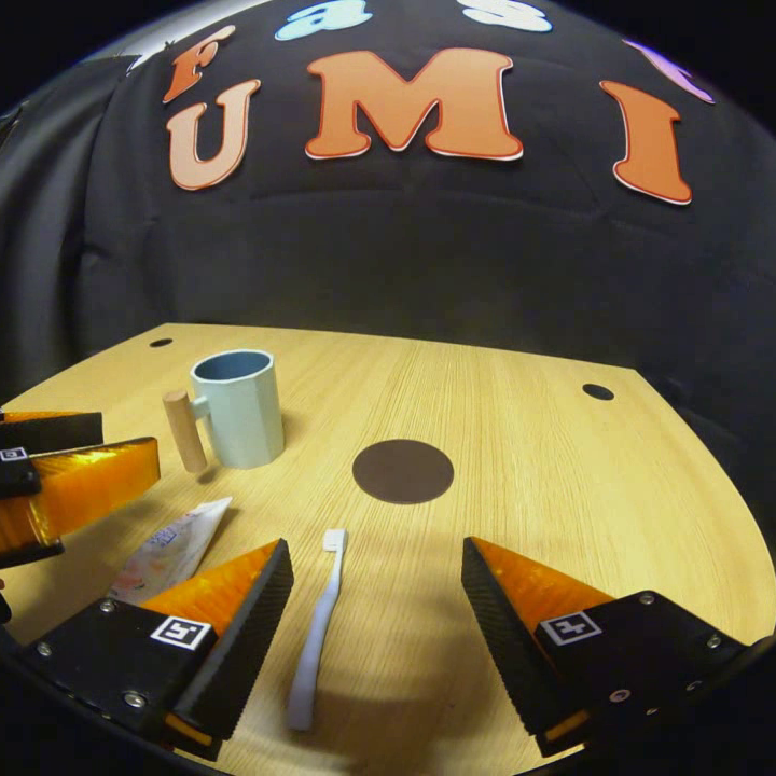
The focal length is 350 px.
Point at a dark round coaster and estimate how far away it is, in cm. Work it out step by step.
Position in the image: (402, 471)
Edges: (352, 472), (454, 472)
Size in pixels = 454 - 352 = 102 px
Actual size: about 8.5 cm
Depth = focal length * actual size / size in pixels = 350 * 8.5 / 102 = 29.2 cm
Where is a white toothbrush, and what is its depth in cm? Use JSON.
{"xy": [316, 632], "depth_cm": 14.6}
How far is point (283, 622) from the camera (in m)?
0.153
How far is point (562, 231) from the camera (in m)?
0.418
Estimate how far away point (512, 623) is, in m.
0.074
